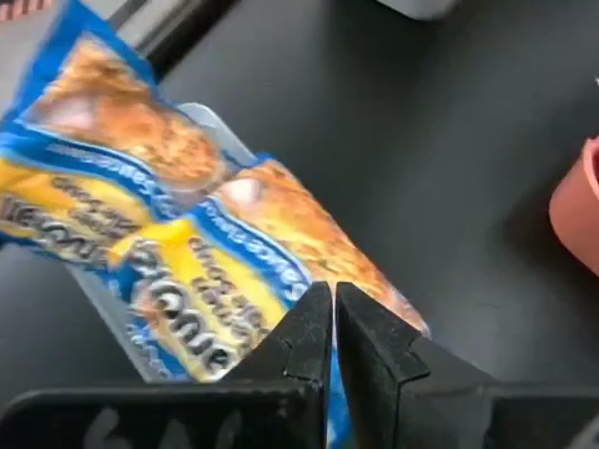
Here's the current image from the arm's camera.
> How big is the depth gap between the spot at (439, 48) and the spot at (44, 51)?
A) 3.5 inches B) 5.6 inches C) 14.4 inches D) 9.0 inches
B)
> How far back from the lens is the spot at (230, 72)?
A) 9.6 inches B) 19.0 inches C) 13.5 inches
C)
> So how far away from us is the spot at (524, 311) in this picture?
A) 7.0 inches B) 10.3 inches
B)
> Could you estimate how far the spot at (280, 351) is from the camera?
A) 0.8 inches B) 2.6 inches C) 1.2 inches D) 1.8 inches
B)
> distance camera the spot at (537, 59)
A) 12.3 inches B) 21.7 inches
A)
